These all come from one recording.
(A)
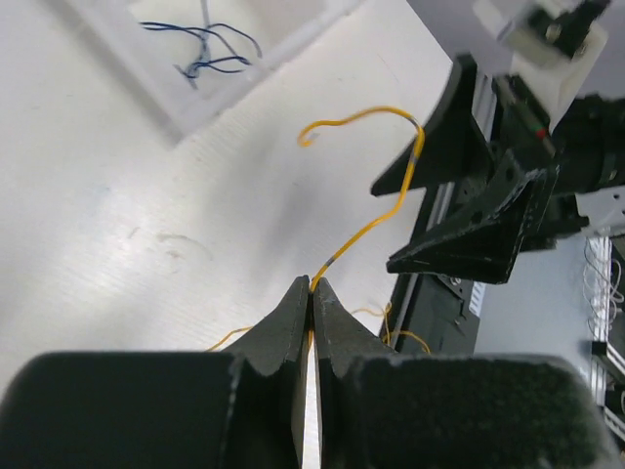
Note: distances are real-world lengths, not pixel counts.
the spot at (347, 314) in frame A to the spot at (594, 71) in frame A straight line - 71.9 cm
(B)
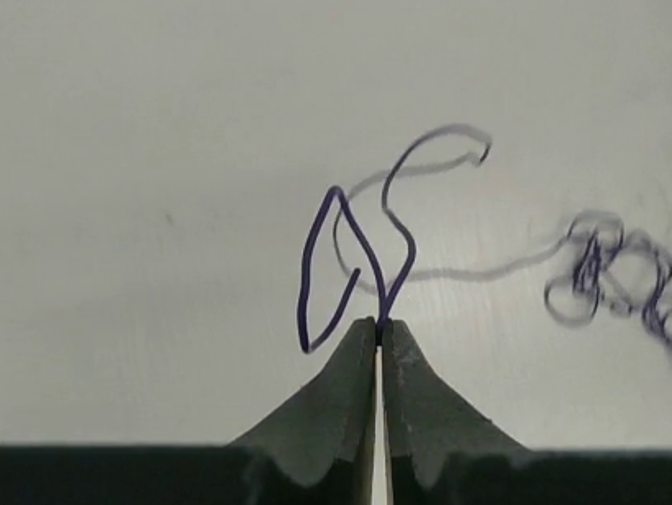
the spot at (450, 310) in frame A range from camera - 49.9 cm
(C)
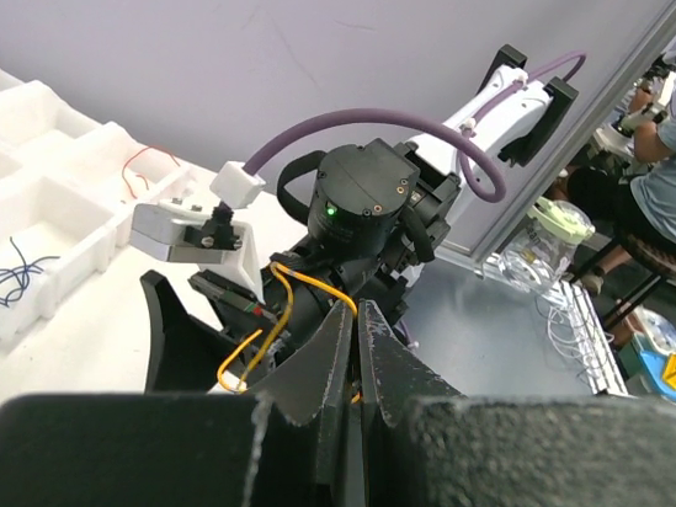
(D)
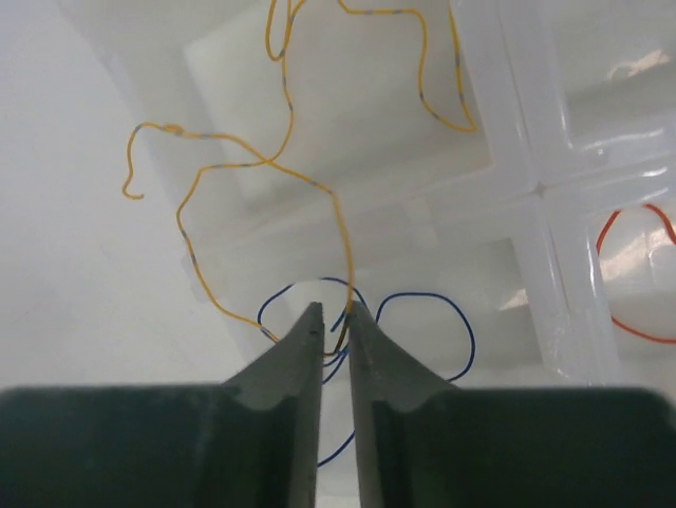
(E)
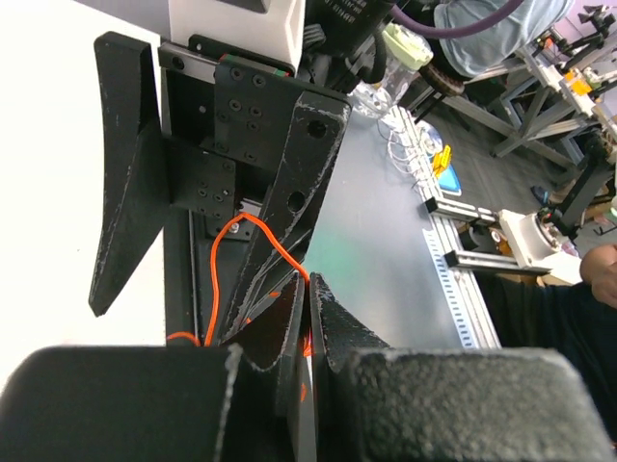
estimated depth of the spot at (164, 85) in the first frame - 28.3 cm
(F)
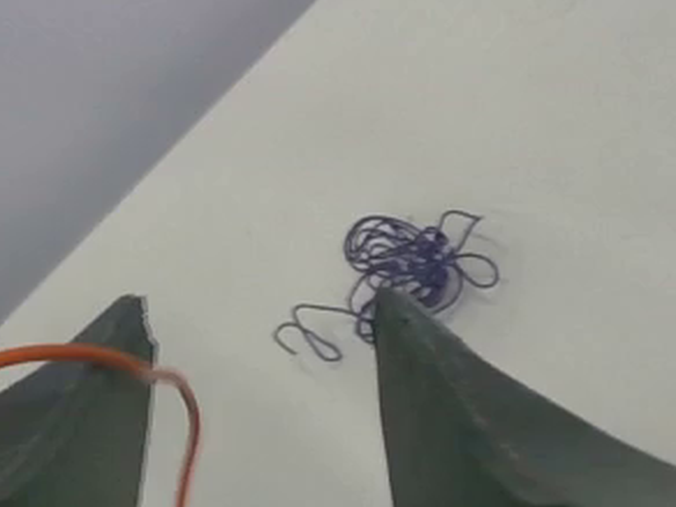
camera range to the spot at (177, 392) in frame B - 40.4 cm
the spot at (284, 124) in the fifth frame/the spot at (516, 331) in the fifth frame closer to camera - the spot at (284, 124) in the fifth frame
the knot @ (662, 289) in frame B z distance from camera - 40.7 cm
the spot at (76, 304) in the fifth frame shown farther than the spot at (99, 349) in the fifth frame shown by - 31.9 cm
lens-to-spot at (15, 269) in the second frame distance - 40.5 cm
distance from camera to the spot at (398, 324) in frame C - 74.8 cm
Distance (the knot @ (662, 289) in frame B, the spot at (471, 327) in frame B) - 13.1 cm
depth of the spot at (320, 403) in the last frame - 48.8 cm
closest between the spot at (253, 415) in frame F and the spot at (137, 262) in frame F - the spot at (253, 415) in frame F
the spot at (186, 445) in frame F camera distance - 51.8 cm
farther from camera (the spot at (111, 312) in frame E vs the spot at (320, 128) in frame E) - the spot at (111, 312) in frame E
